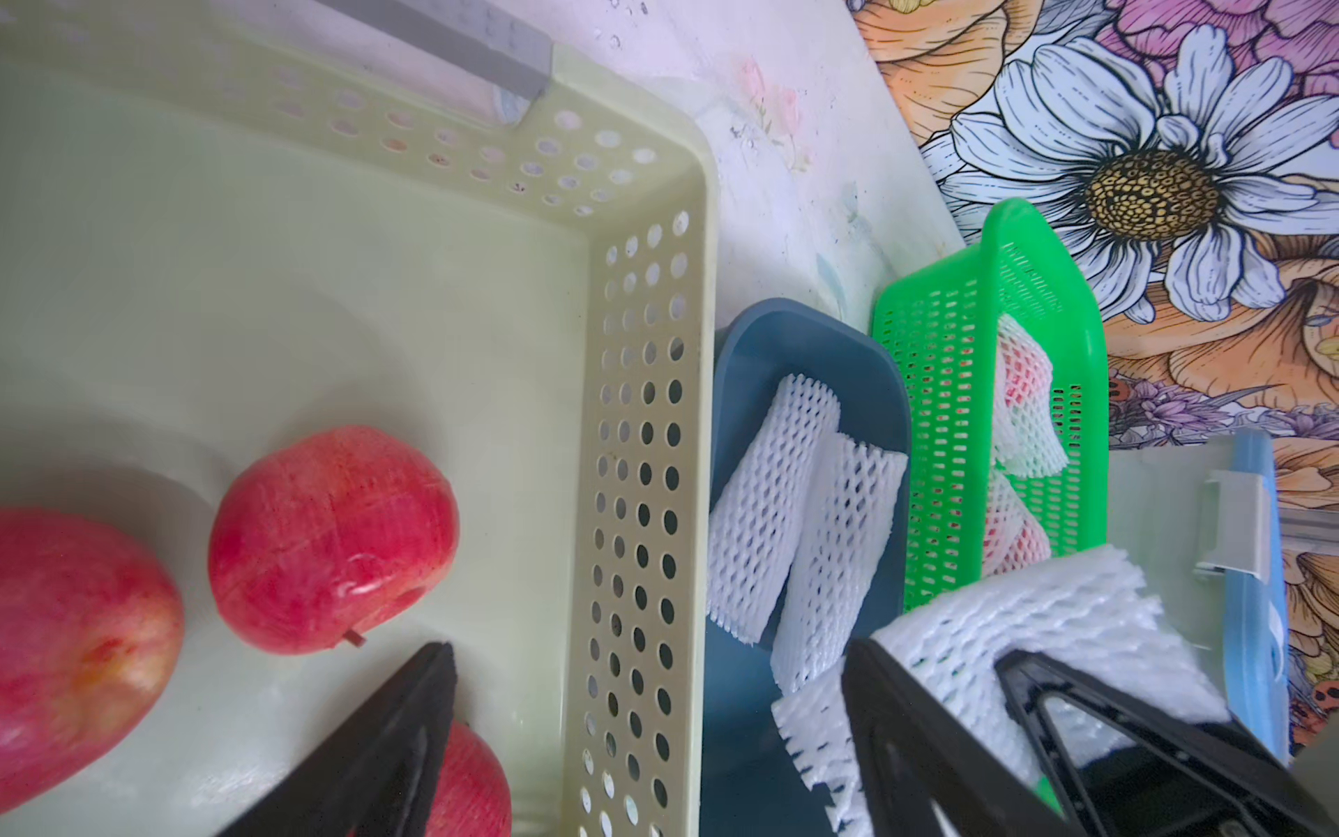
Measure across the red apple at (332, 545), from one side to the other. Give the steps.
Real span ≈ 5.4 cm
Edge pixels: (265, 457), (388, 619)
Span in the image = √((388 − 265)² + (619 − 457)²) = 203 px
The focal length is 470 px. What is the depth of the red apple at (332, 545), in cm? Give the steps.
Depth = focal length × real span / span in the image = 470 × 5.4 / 203 = 12.5 cm
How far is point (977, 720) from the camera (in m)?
0.164
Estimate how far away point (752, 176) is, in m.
0.304
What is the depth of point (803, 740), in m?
0.163
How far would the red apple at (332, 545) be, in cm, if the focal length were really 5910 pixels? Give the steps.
Depth = focal length × real span / span in the image = 5910 × 5.4 / 203 = 157.2 cm
